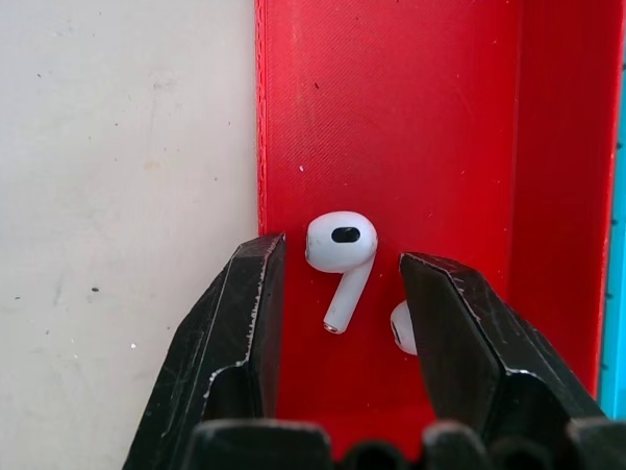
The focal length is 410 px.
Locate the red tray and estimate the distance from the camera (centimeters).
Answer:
(433, 122), 11.0 centimeters

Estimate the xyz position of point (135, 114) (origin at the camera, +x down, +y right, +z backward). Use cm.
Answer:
(-3.1, -4.5, -10.5)

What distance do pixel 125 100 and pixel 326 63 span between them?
0.172ft

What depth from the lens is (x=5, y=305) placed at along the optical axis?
104 millimetres

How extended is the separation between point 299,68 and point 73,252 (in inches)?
2.95

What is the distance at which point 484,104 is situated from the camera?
0.365 feet

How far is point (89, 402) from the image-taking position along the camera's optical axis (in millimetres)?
109

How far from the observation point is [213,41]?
0.343 ft

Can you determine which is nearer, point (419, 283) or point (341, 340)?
point (419, 283)

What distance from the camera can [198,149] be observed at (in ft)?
0.350

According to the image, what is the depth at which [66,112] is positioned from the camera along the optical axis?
10.4cm

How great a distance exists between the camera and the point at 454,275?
7.8 centimetres

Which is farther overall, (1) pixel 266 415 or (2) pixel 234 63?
(2) pixel 234 63

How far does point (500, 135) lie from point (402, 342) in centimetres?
6.2

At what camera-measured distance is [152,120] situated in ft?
0.347

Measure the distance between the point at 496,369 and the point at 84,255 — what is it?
0.323 ft

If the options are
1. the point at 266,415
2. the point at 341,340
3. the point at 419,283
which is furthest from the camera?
the point at 341,340

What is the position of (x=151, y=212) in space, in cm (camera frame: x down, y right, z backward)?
(-0.6, -4.2, -10.7)
